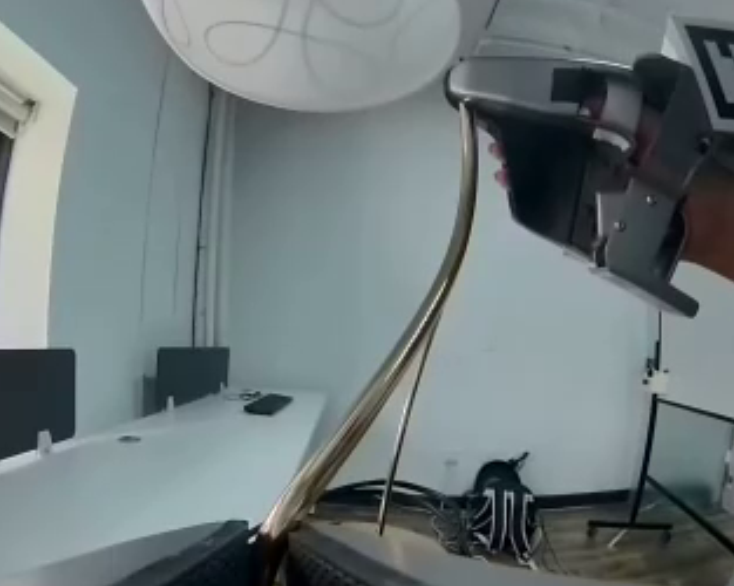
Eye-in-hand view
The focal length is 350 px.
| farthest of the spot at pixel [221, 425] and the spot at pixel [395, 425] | the spot at pixel [395, 425] |
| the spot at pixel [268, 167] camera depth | 7.0 feet |
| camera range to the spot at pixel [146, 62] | 3.7 feet |
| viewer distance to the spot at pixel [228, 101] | 6.5 feet |
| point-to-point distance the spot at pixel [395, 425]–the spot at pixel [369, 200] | 4.5 feet |
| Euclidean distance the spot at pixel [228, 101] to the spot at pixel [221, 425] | 6.3 feet |
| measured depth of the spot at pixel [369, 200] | 7.2 feet |
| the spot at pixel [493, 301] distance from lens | 7.4 feet |
